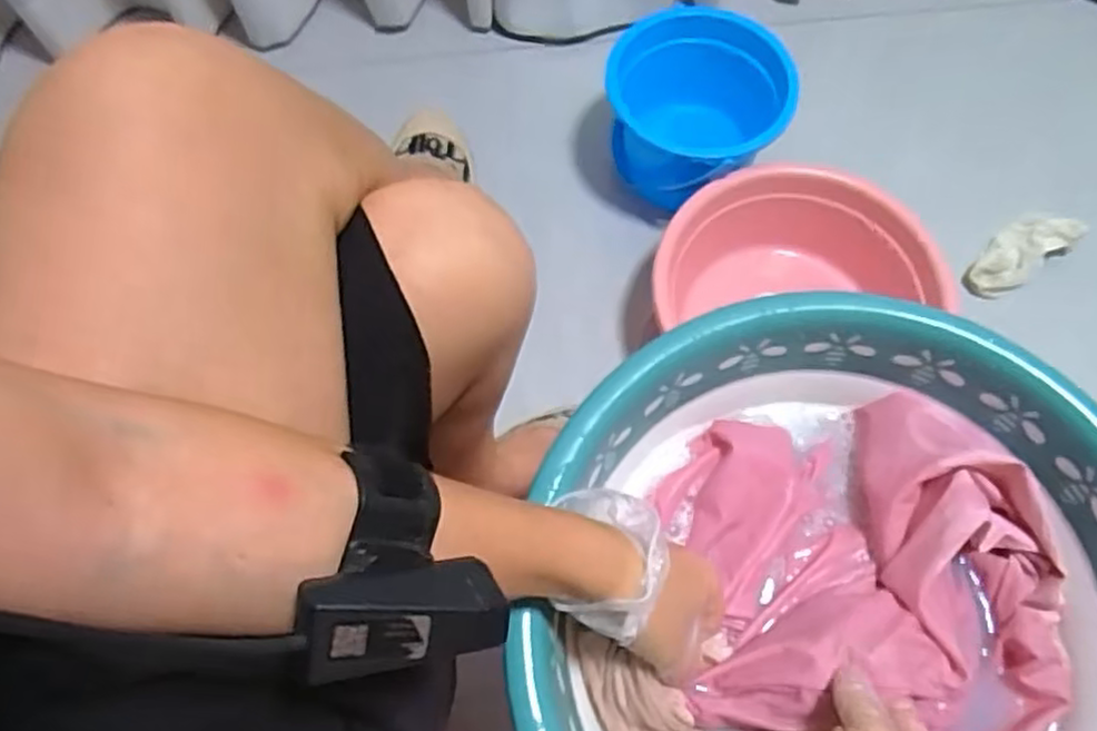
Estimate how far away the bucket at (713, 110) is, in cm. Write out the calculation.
Edges: (673, 7), (673, 213)
True size ≈ 24.1 cm
Apparent size = 213 - 7 = 206 px
Focal length ≈ 770 px
Distance from the camera = focal length × true size / apparent size = 770 × 24.1 / 206 = 90.1 cm
